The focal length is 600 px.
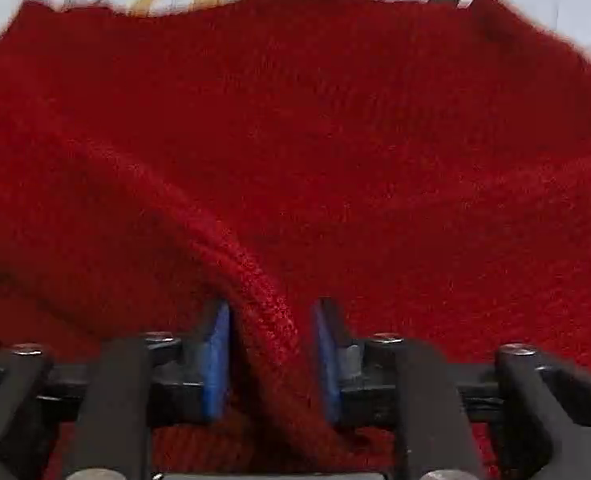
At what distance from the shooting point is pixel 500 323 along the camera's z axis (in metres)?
0.184

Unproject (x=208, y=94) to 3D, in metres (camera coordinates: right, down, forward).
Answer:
(-0.044, -0.074, 0.298)

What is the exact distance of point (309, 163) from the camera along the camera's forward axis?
0.883 feet

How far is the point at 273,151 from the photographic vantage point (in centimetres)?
27.5

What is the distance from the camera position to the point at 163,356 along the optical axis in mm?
100

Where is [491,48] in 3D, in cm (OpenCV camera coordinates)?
(10.2, -9.7, 28.9)

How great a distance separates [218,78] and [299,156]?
0.070 m

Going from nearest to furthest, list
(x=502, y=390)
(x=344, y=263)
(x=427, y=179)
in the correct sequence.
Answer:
(x=502, y=390)
(x=344, y=263)
(x=427, y=179)

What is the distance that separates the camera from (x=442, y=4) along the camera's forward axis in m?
0.316

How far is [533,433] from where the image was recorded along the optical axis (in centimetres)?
7.3

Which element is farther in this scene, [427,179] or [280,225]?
[427,179]

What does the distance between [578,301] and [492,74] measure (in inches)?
5.57

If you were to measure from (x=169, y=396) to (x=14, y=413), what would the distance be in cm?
2.8

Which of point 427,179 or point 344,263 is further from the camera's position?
point 427,179

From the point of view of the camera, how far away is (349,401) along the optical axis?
0.096 metres

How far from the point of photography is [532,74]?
272 mm

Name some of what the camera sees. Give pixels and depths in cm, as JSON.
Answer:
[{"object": "red sweater", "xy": [361, 130], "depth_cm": 27.7}]

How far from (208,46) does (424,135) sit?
128 mm
